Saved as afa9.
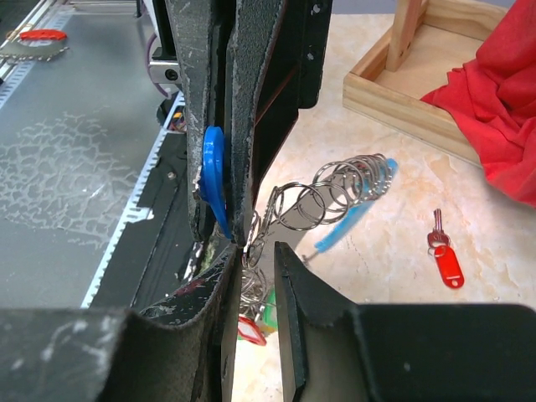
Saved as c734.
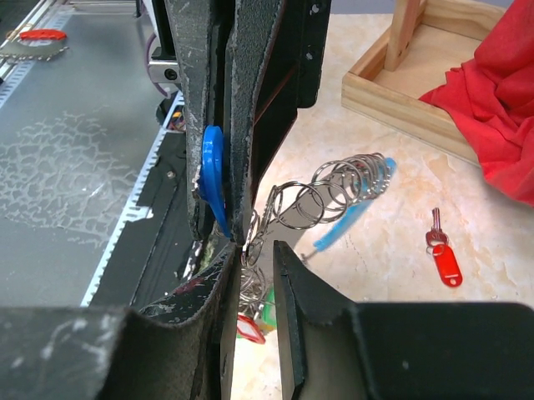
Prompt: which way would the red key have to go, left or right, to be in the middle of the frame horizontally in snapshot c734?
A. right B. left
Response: B

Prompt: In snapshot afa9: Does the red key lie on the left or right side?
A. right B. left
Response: A

